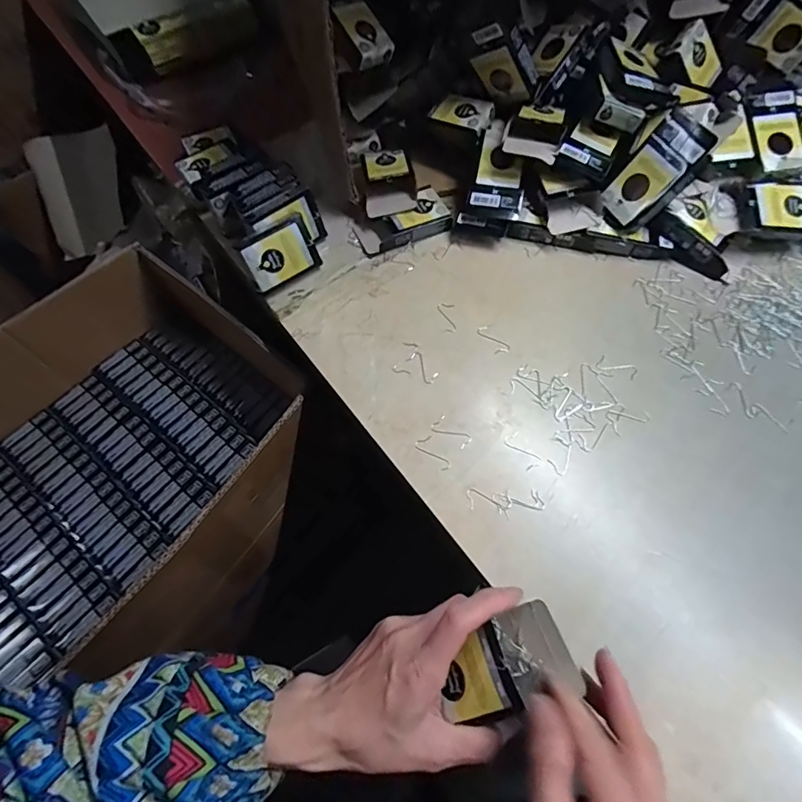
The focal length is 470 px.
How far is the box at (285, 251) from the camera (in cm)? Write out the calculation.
Edges: (252, 278), (313, 244)
True size ≈ 7.1 cm
Size in the image = √((313 − 252)² + (278 − 244)²) = 70 px
Distance from the camera = focal length × true size ÷ size in the image = 470 × 7.1 ÷ 70 = 47.7 cm
